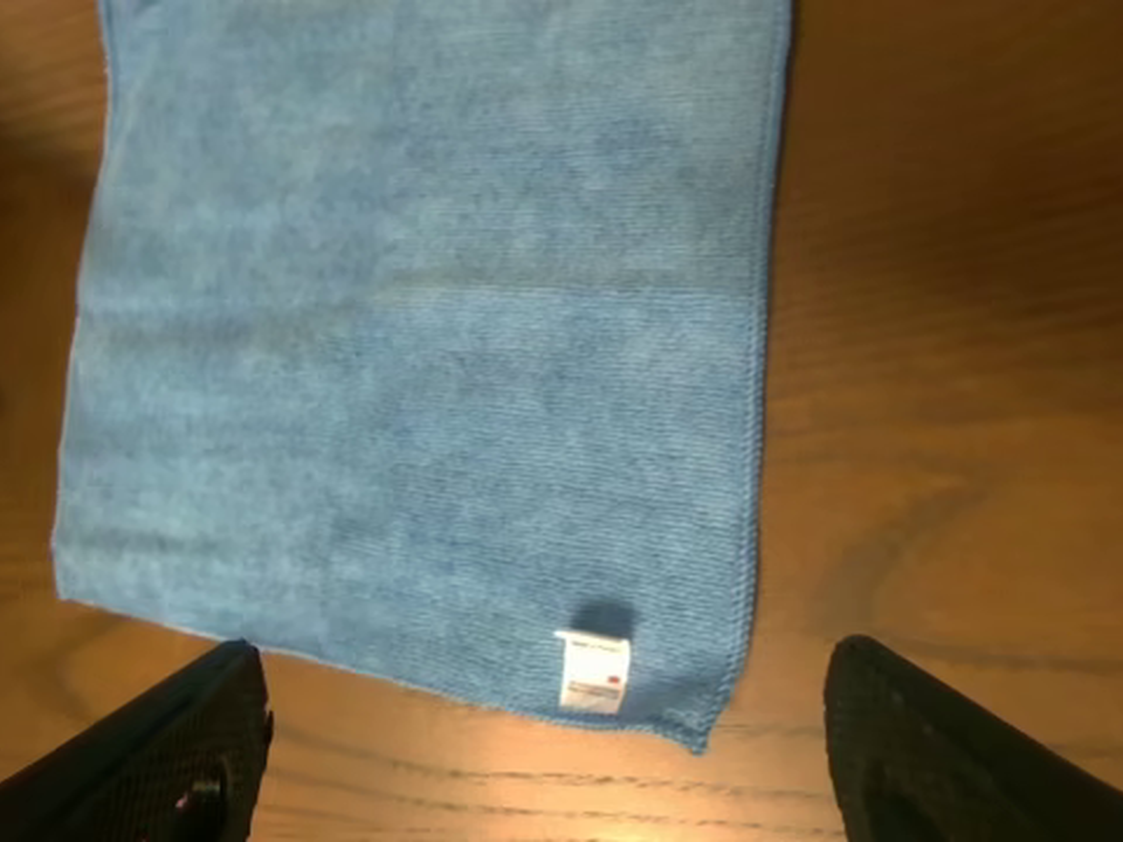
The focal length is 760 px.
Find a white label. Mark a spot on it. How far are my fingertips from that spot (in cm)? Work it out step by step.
Where the fingertips would meet: at (534, 696), depth ≈ 9.5 cm
White label: at (597, 656), depth ≈ 24.5 cm
Ahead = object depth - fingertip depth = 24.5 - 9.5 = 15.0 cm
Right of the fingertips ≈ 2.0 cm
Down from the fingertips ≈ 4.2 cm
Distance = √(ahead² + right² + down²) = √(15.0² + 2.0² + 4.2²) = 15.7 cm
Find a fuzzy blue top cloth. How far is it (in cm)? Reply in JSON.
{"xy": [410, 454], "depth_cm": 27.7}
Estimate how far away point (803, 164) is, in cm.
23.5
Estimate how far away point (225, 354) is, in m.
0.311
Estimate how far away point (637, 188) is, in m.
0.252
